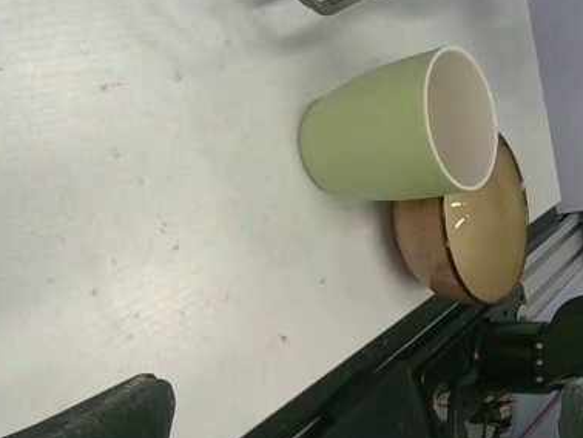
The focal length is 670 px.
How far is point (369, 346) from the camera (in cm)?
47.5
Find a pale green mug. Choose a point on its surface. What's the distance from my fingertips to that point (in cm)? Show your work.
Where the fingertips would meet: pixel (362, 395), depth ≈ 14.9 cm
Pale green mug: pixel (400, 133), depth ≈ 36.0 cm
Forward = object depth - fingertip depth = 36.0 - 14.9 = 21.1 cm
Right of the fingertips ≈ 1.3 cm
Down from the fingertips ≈ -11.7 cm
Distance = √(forward² + right² + down²) = √(21.1² + 1.3² + (-11.7)²) = 24.2 cm
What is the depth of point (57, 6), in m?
0.29
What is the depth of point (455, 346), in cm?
55.5
